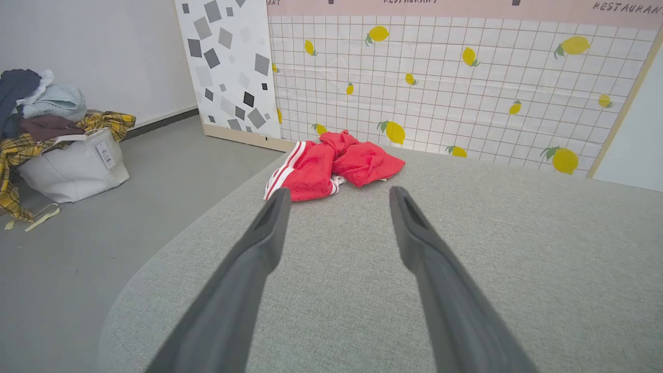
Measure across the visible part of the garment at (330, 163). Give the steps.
Physical span ≈ 19.2 cm
Edges: (269, 180), (382, 149)
Span in the image = √((382 − 269)² + (180 − 149)²) = 117 px
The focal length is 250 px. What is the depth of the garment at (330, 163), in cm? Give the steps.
Depth = focal length × physical span / span in the image = 250 × 19.2 / 117 = 41.0 cm
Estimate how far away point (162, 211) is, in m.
0.959
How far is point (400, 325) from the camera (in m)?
0.221
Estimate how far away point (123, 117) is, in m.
1.059
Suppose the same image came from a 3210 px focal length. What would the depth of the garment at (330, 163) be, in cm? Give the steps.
Depth = focal length × physical span / span in the image = 3210 × 19.2 / 117 = 526.8 cm
